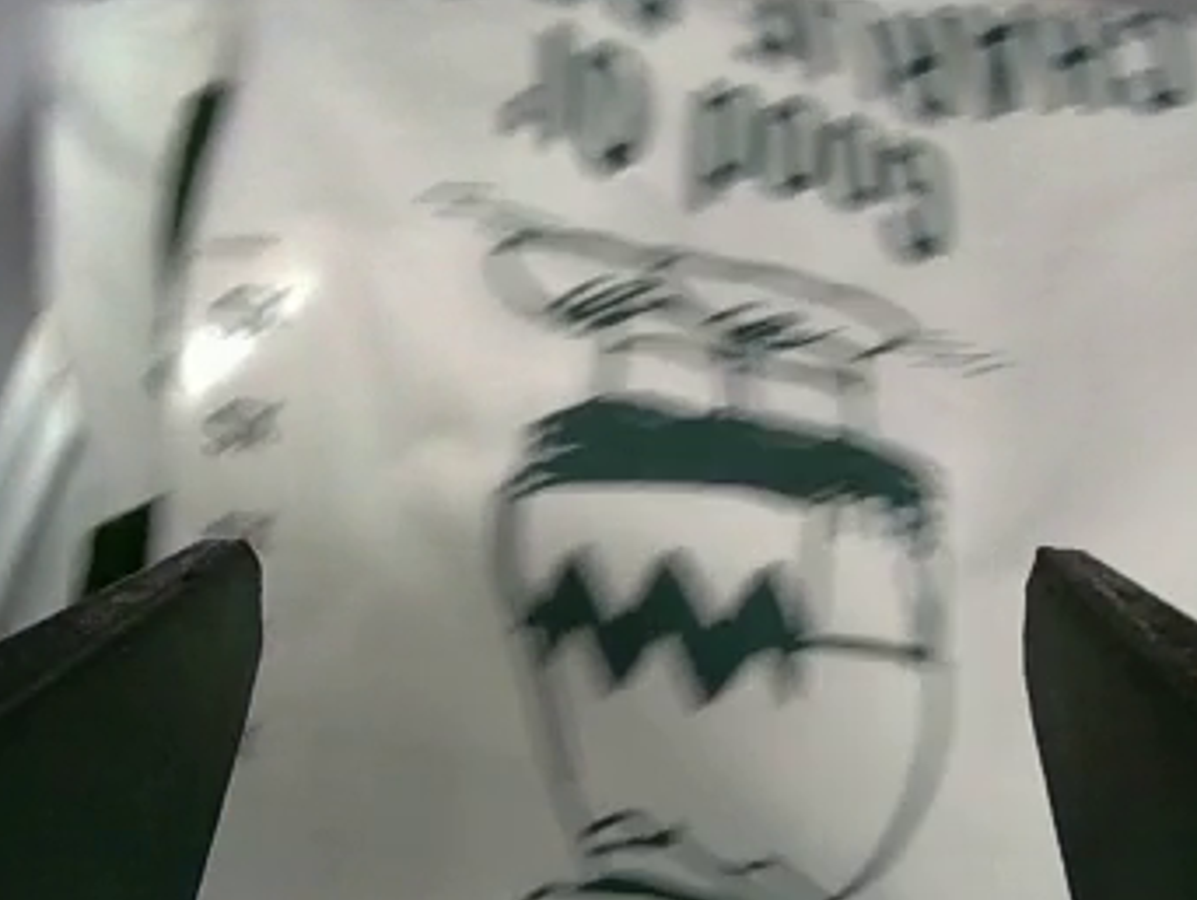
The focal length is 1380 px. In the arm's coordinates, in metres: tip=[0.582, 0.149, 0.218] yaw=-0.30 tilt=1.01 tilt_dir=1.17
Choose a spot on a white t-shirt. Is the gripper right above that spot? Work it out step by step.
White t-shirt: at (747, 376)
Spot straight below the gripper: (575, 578)
Gap right in the picture ~ 0.032 m
Gap up in the picture ~ 0.037 m
Picture right, in the arm's axes = (cos(yaw), sin(yaw)) = (cos(-0.30), sin(-0.30)) = (0.955, -0.296)
Picture up, in the arm's axes = (-sin(yaw), cos(yaw)) = (0.296, 0.955)
Move = gap right * picture right + gap up * picture up = 0.032 * (0.955, -0.296) + 0.037 * (0.296, 0.955) = (0.042, 0.026) m
New position = tip + move = (0.582, 0.149) + (0.042, 0.026) = (0.624, 0.175) m
Length of the move = sqrt(0.042**2 + 0.026**2) = 0.049 m
Lined up (within 0.02 m)? 0.049 >= 0.02, so no
